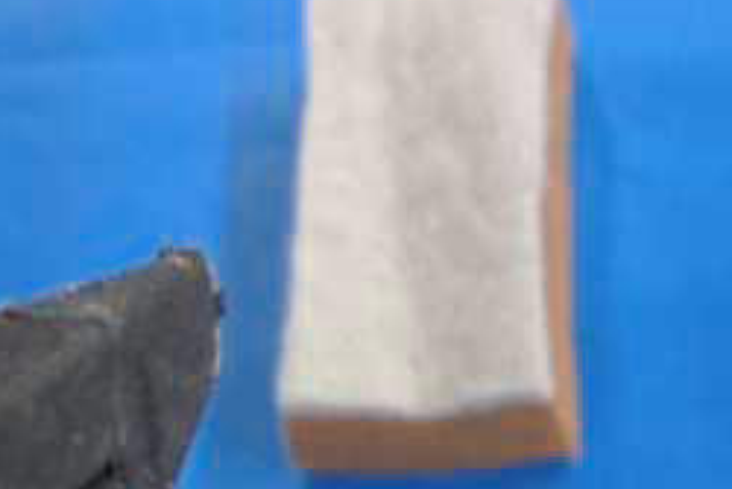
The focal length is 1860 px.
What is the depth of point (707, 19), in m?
0.434
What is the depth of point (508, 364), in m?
0.355
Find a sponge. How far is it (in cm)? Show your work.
Position in the image: (426, 358)
Endpoints: (295, 224), (568, 218)
Span in pixels = sqrt((568 - 295)**2 + (224 - 218)**2) = 273 px
True span ~ 5.6 cm
Distance = focal length * true span / span in pixels = 1860 * 5.6 / 273 = 38.2 cm
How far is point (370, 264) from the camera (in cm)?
37.2
